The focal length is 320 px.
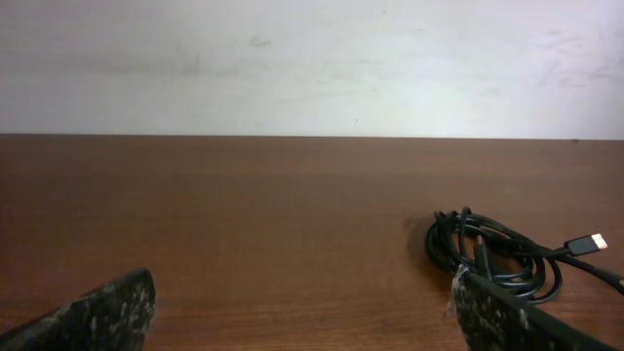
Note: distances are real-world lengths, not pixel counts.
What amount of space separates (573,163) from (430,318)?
500 mm

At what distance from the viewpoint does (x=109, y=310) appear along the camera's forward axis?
0.238ft

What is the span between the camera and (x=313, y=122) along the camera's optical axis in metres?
0.62

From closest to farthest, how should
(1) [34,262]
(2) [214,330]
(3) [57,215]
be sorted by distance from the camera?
(2) [214,330], (1) [34,262], (3) [57,215]

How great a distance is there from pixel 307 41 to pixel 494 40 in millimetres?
338

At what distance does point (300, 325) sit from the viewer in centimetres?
27.4

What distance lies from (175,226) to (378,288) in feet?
0.81

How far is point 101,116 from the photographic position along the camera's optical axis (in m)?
0.59

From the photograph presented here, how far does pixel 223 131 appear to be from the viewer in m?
0.62

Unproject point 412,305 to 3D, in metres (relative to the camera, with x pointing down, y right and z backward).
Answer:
(0.122, 0.094, -0.296)

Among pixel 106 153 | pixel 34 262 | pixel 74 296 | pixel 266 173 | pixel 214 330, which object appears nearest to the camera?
pixel 214 330

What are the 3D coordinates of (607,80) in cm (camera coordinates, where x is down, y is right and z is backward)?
(-18.8, 57.9, -61.5)

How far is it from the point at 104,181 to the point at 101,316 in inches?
18.49

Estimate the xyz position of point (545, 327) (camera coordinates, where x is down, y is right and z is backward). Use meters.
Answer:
(0.031, 0.048, -0.065)

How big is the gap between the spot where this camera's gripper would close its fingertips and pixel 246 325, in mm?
209

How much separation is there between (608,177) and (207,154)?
69.0 centimetres

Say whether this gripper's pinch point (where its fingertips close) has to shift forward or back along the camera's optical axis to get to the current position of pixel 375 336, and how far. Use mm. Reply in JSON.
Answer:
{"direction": "forward", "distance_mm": 173}

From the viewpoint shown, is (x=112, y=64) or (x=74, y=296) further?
(x=112, y=64)

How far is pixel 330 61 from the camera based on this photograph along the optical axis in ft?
1.87

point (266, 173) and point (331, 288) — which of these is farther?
point (266, 173)

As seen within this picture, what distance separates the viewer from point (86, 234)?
361mm

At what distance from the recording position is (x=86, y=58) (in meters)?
0.54

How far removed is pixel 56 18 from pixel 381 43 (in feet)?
1.78

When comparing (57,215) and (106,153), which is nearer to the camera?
(57,215)

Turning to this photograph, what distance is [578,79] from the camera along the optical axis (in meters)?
0.61

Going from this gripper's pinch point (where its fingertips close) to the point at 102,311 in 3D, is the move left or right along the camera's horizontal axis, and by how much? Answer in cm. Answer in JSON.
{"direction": "left", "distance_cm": 4.6}

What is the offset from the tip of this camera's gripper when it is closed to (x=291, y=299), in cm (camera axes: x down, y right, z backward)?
(8.2, -1.9, -20.2)
